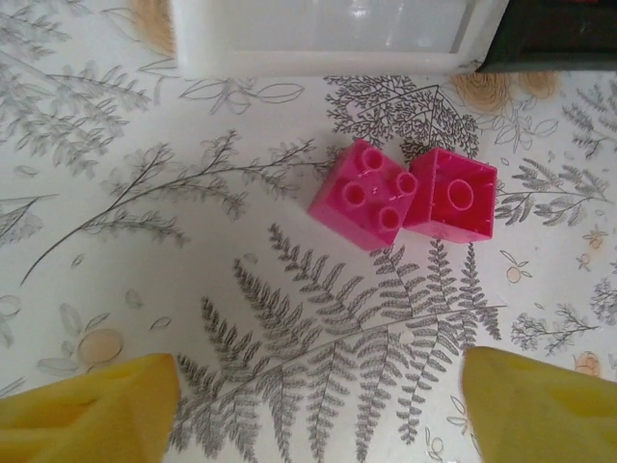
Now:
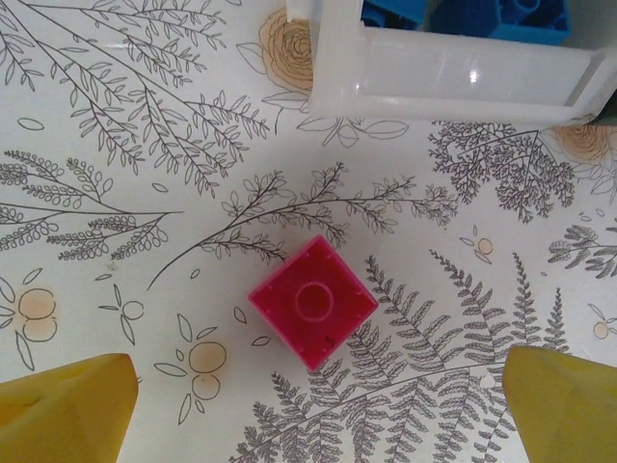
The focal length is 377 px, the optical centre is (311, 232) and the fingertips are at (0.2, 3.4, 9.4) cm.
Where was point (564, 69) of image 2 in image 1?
[442, 13]
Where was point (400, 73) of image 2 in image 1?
[269, 25]
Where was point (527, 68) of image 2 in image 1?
[405, 12]
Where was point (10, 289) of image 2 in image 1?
out of view
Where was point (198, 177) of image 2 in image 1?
[71, 155]
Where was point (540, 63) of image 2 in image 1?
[416, 6]
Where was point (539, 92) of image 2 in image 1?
[421, 39]
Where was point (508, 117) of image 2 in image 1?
[396, 67]
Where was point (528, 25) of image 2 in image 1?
out of view
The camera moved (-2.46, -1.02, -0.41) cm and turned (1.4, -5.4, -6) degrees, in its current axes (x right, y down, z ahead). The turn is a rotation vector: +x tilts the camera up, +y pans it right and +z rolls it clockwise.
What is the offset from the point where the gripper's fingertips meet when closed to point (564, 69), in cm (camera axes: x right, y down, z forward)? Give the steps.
In image 1: (442, 13)
Lens distortion: small
With the camera's turn undone = (442, 13) rotated by (-1.4, 5.4, 6) degrees = (504, 34)
Disparity in x = 504 - 564 = -60 px
Pixels from centre = 504 - 311 = 193 px
Depth = (focal length * move right - pixels from centre * move ahead) / disparity = (377 * (-2.46) - 193 * (-0.41)) / (-60) = (-927.42 - (-79.13)) / (-60) = -848.29 / (-60) = 14.1 cm
Right of the camera: about 9.6 cm
Down from the camera: about -6.2 cm
Offset = (right, down, depth) - fingertips = (9.6, -6.2, 14.1) - (0.2, 3.4, 9.4) = (9.4, -9.6, 4.7) cm
Is that point where the fingertips would close? no
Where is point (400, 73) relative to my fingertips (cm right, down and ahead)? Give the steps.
In image 1: (269, 25)
Lens distortion: small
With the camera's turn undone = (269, 25) rotated by (-1.4, 5.4, 6) degrees = (326, 36)
Disparity in x = 326 - 400 = -74 px
Pixels from centre = 326 - 311 = 15 px
Depth = (focal length * move right - pixels from centre * move ahead) / disparity = (377 * (-2.46) - 15 * (-0.41)) / (-74) = (-927.42 - (-6.15)) / (-74) = -921.27 / (-74) = 12.4 cm
Right of the camera = (x - centre x) * depth / focal length = (400 - 311) * 12.4 / 377 = 2.9 cm
Down from the camera = (y - centre y) * depth / focal length = (73 - 232) * 12.4 / 377 = -5.2 cm
Offset = (right, down, depth) - fingertips = (2.9, -5.2, 12.4) - (0.2, 3.4, 9.4) = (2.7, -8.6, 3.0) cm
Is that point where the fingertips would close? no
